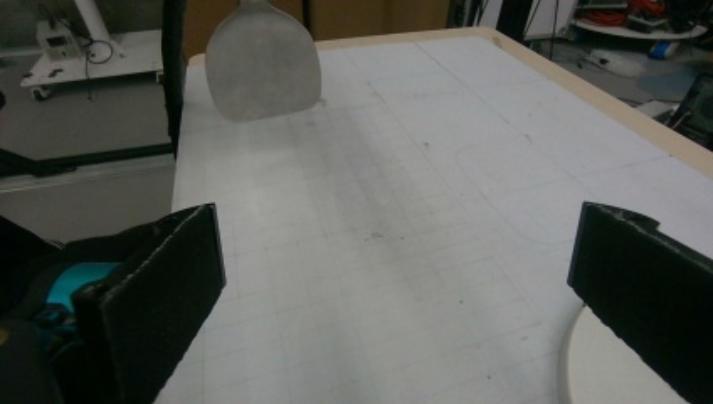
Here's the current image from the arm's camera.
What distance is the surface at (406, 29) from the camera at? Approximately 77 in.
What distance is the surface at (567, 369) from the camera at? Approximately 8 in.
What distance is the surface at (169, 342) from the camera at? Approximately 3 in.
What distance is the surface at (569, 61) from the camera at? Approximately 89 in.
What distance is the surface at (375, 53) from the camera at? Approximately 24 in.
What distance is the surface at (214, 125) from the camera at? Approximately 17 in.
